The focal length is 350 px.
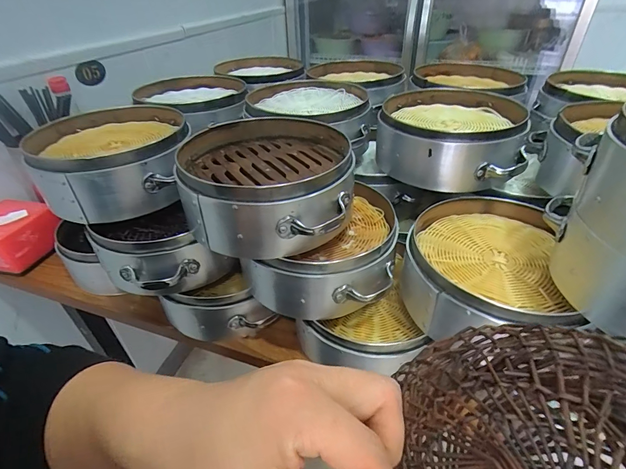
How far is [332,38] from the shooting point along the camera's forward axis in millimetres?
2006

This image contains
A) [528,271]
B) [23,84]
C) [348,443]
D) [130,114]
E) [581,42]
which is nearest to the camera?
[348,443]

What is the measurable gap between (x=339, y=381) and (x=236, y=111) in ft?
1.635

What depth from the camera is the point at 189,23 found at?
1031 mm

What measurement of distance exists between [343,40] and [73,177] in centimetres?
204.2

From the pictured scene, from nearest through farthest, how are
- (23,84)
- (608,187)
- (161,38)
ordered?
(608,187) → (23,84) → (161,38)

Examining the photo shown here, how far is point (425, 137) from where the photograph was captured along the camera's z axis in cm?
43.7

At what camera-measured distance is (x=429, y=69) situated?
72.6 centimetres

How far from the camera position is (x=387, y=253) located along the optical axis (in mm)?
379

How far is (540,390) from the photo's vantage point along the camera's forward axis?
15.3cm

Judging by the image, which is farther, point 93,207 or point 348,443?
point 93,207

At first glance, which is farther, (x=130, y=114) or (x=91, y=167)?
(x=130, y=114)

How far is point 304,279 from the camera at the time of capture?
35.3 cm

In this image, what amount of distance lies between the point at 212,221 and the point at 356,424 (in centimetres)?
23.5

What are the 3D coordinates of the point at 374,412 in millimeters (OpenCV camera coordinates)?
(29, 83, 162)

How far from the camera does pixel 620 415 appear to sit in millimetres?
135

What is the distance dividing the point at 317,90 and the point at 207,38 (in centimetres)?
75.3

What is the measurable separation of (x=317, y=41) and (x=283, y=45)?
264 millimetres

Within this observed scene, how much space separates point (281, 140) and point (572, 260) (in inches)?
13.74

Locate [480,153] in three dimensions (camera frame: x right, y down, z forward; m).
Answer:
(0.211, -0.102, 0.437)

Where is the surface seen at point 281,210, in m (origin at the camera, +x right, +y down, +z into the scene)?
(-0.029, -0.022, 0.316)

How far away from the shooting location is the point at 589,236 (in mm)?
300

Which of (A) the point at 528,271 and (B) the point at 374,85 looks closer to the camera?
(A) the point at 528,271
